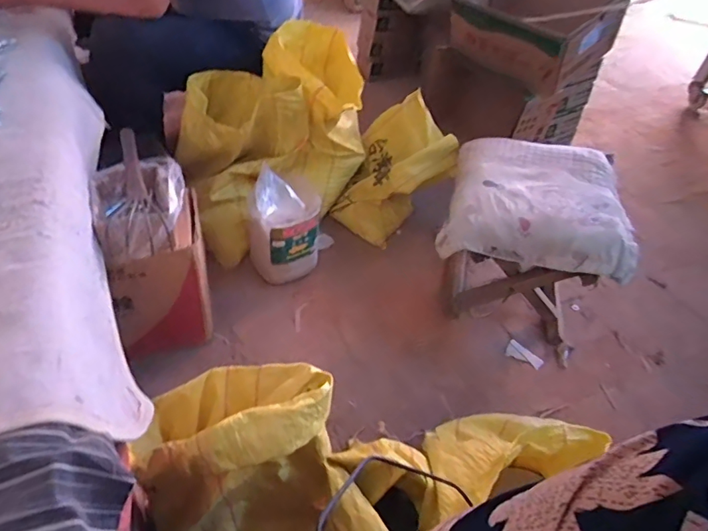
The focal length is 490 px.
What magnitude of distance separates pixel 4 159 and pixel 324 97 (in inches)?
25.63

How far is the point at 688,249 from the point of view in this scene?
56.09 inches

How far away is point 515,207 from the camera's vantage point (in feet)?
3.387

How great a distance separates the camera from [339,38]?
1.203 metres

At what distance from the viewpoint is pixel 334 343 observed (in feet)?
3.619

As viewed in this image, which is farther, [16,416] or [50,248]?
[50,248]

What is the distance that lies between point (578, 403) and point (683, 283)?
57.3 cm

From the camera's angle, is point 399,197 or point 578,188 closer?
point 578,188

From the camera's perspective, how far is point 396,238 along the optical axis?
4.506 feet

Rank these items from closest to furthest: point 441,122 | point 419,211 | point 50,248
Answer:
point 50,248 → point 419,211 → point 441,122

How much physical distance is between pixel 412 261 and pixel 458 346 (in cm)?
29.5

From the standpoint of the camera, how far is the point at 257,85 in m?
1.203

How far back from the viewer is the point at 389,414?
995mm

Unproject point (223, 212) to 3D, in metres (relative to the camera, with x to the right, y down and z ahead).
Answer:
(-0.333, -0.136, 1.221)

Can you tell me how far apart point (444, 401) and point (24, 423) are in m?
0.770

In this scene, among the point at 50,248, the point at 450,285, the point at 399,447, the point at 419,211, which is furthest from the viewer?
the point at 419,211

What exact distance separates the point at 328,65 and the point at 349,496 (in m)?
1.036

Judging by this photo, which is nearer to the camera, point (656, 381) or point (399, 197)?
point (656, 381)

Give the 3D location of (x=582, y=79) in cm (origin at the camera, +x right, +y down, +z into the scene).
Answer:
(72.0, -59.0, 157.7)

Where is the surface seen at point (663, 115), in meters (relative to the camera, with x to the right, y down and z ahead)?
(1.340, -0.653, 2.181)

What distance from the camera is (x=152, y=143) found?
1182 mm

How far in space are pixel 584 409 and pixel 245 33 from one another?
1138 millimetres

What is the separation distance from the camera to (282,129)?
3.740 ft
